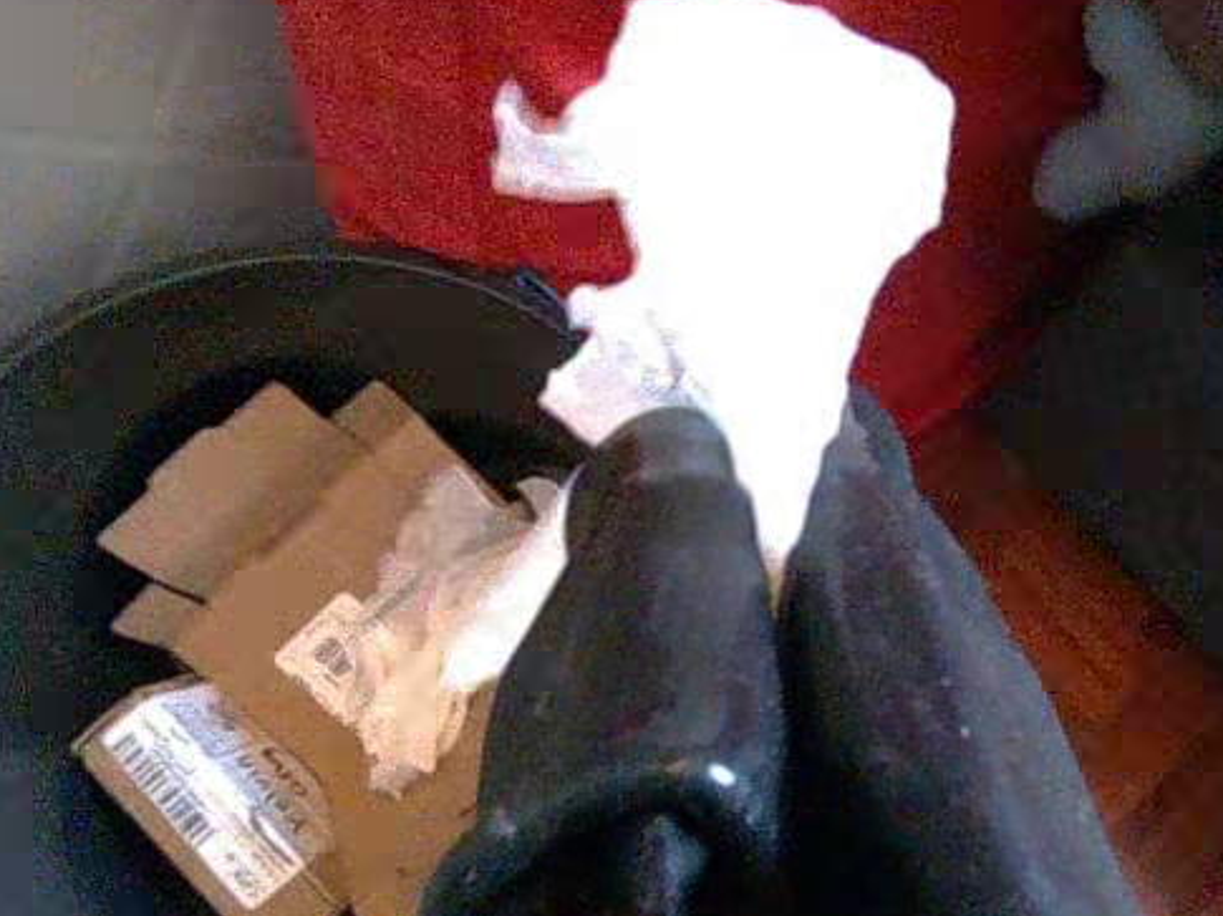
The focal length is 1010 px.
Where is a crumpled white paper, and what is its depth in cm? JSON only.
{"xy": [760, 205], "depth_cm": 8.7}
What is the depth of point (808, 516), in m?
0.074
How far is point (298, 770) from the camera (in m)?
0.430
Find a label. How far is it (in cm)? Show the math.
Location: (218, 798)
Opposite edges: (152, 696), (299, 868)
Size in pixels = √((299 − 152)² + (868 − 696)²) = 226 px
Actual size ≈ 9.3 cm
Distance = focal length × actual size ÷ size in pixels = 1010 × 9.3 ÷ 226 = 41.6 cm
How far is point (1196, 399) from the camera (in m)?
0.499
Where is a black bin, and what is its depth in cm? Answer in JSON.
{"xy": [11, 432], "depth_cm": 35.4}
